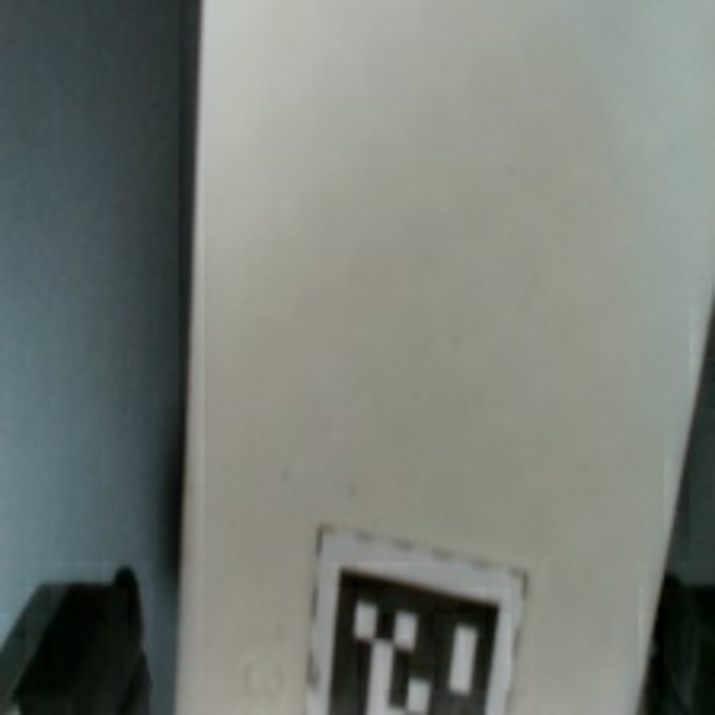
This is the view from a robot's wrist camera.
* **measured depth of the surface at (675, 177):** 5.5cm.
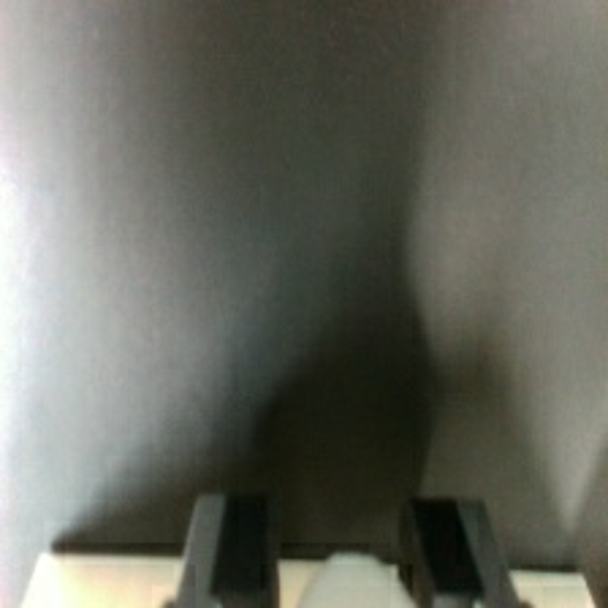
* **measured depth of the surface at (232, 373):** 8.0cm.
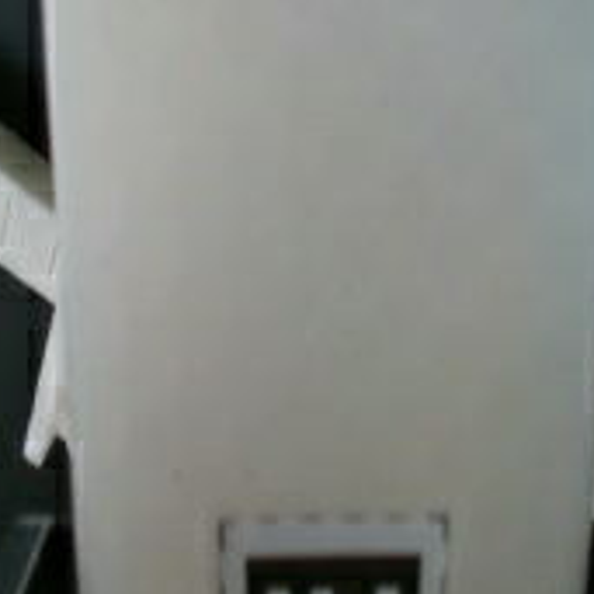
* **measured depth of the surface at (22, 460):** 26.2cm.
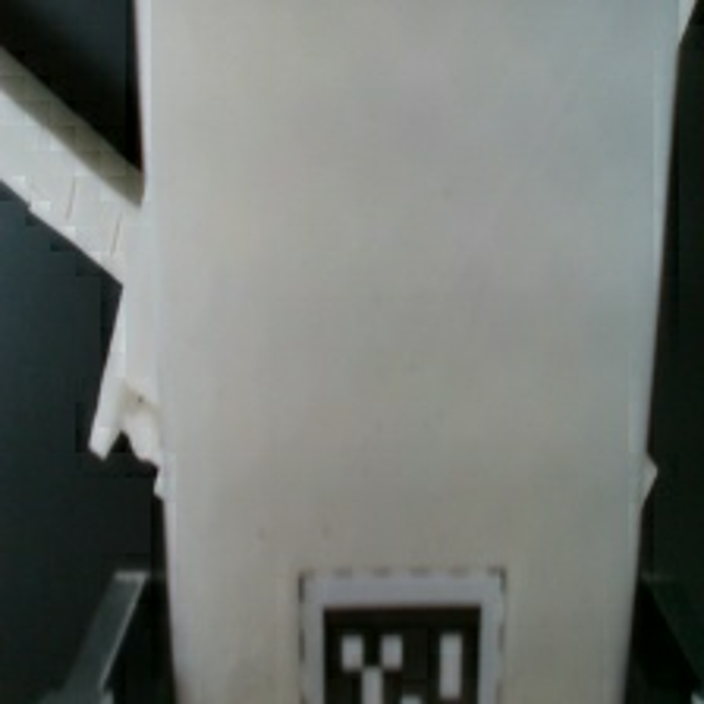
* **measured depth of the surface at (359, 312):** 6.2cm.
